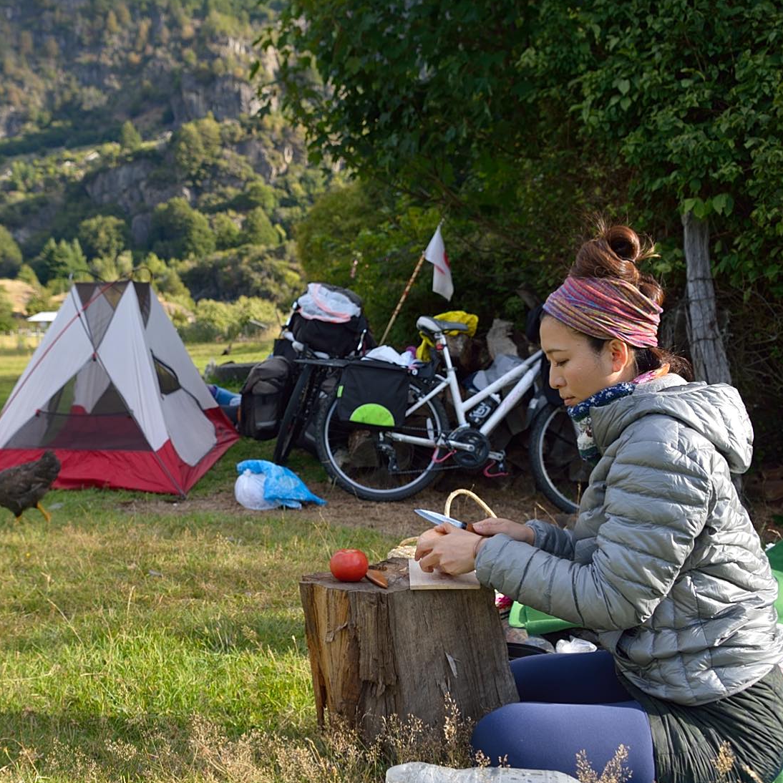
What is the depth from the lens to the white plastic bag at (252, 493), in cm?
654.7
